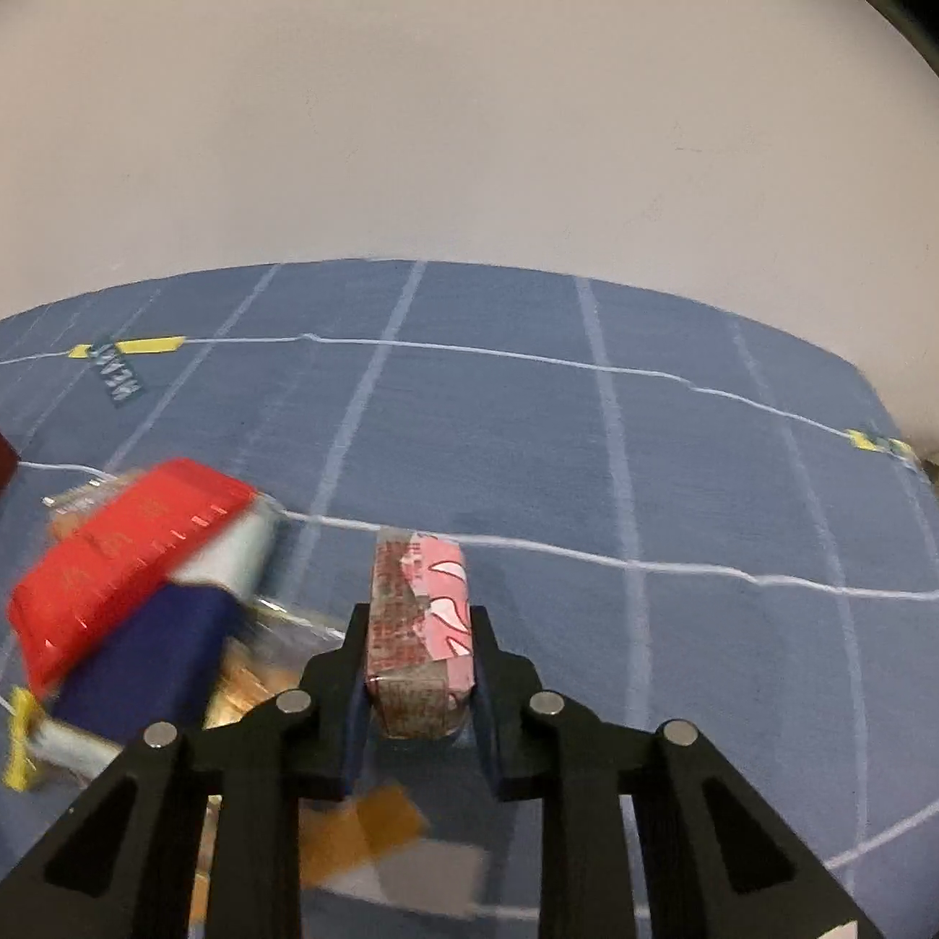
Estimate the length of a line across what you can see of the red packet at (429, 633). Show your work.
Real size ≈ 2.3 cm
Edges: (368, 633), (469, 633)
Size in the image = 469 - 368 = 101 px
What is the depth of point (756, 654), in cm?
12.4
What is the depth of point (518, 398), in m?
0.211
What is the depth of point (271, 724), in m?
0.070
